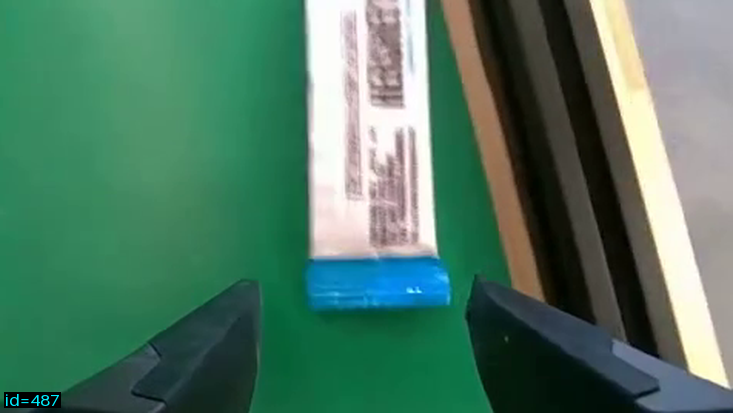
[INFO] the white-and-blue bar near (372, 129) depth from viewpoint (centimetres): 12.2
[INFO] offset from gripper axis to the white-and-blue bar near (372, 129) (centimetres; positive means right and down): 0.1, -3.2
